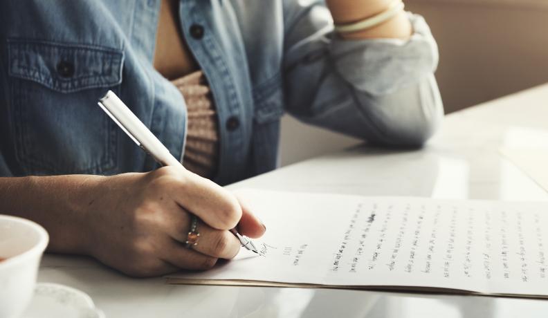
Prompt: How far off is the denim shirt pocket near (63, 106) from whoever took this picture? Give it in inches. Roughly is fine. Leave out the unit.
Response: 35

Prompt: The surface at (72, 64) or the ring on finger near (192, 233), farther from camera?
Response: surface at (72, 64)

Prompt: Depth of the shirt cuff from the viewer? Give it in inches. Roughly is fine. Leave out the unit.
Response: 38

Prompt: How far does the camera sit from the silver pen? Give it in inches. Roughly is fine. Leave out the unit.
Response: 27

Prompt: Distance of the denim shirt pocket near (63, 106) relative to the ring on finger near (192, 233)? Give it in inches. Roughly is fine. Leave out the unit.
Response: 11

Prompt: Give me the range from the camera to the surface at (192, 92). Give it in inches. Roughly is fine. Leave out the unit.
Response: 38

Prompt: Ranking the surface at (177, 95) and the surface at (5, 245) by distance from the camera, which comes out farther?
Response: surface at (177, 95)

